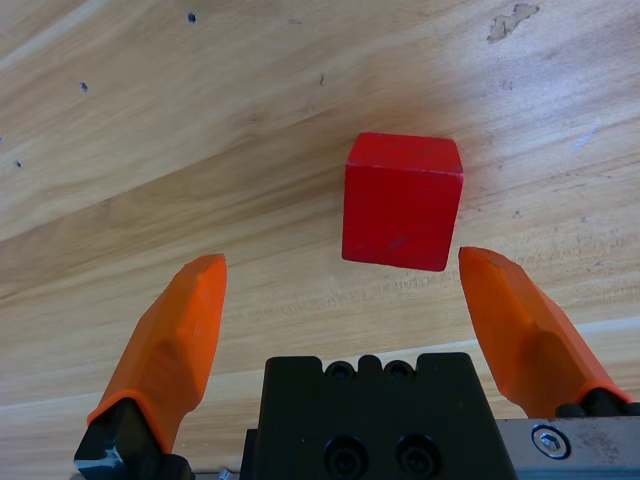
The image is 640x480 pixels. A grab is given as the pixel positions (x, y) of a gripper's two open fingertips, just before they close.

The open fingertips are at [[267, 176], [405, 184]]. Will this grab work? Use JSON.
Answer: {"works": false, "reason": "finger_hits_object"}

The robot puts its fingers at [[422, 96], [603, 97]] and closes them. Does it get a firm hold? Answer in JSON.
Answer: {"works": false, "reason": "misses"}

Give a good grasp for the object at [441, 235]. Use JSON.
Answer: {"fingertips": [[329, 181], [475, 194]]}

